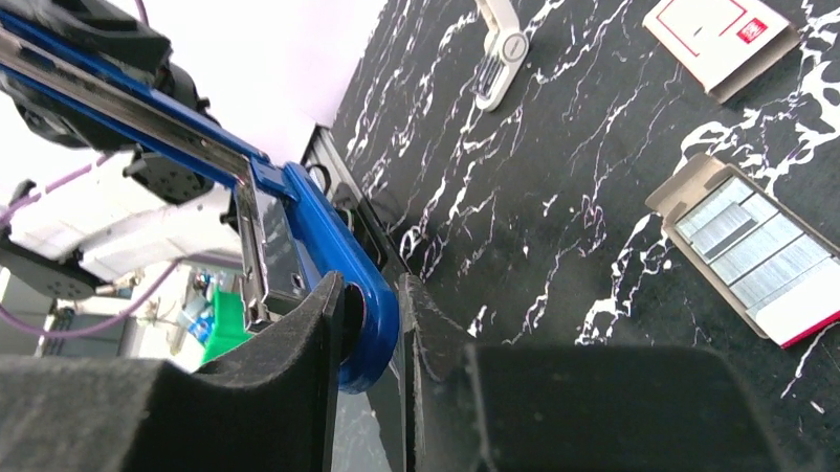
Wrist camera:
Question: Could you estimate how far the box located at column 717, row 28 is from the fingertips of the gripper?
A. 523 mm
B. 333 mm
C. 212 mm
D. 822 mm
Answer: C. 212 mm

